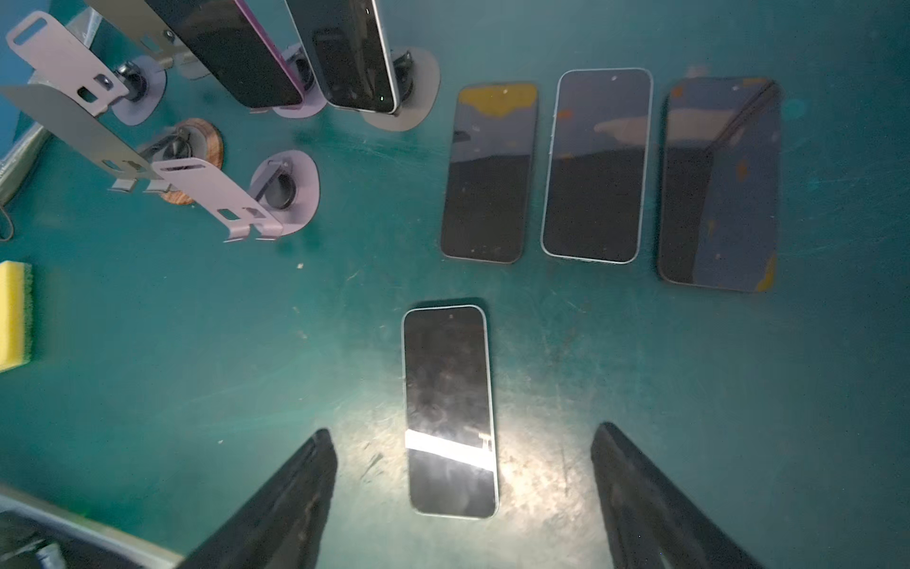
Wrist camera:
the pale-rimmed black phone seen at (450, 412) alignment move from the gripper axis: Left by 4 mm, down by 128 mm.
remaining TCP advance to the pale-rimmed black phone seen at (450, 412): 114 mm.
